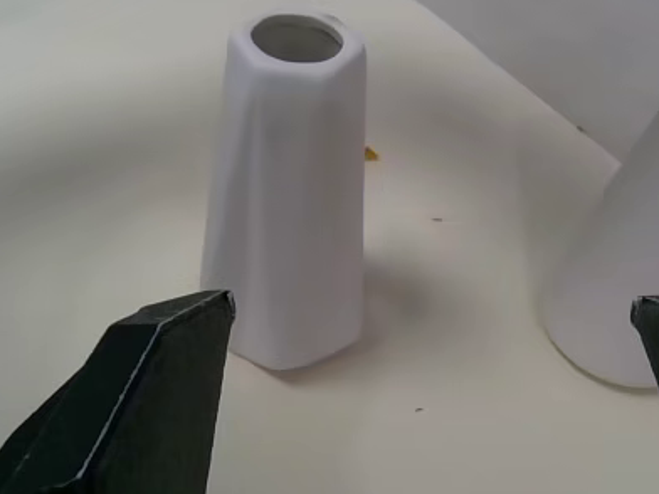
Query: Along the viewing direction, how far away is the spot at (19, 491) (inches)?
Result: The distance between the lens and the spot at (19, 491) is 2.3 inches.
Query: Along the viewing direction, how far away is the spot at (606, 150) (inches)?
Result: The estimated depth of the spot at (606, 150) from the camera is 18.2 inches.
Query: Distance of the spot at (318, 227) from camera < 7 inches?
Result: No
Query: How far is the spot at (318, 227) to the spot at (145, 437) (inches)?
Result: Going straight from the spot at (318, 227) to the spot at (145, 437) covers 7.3 inches.
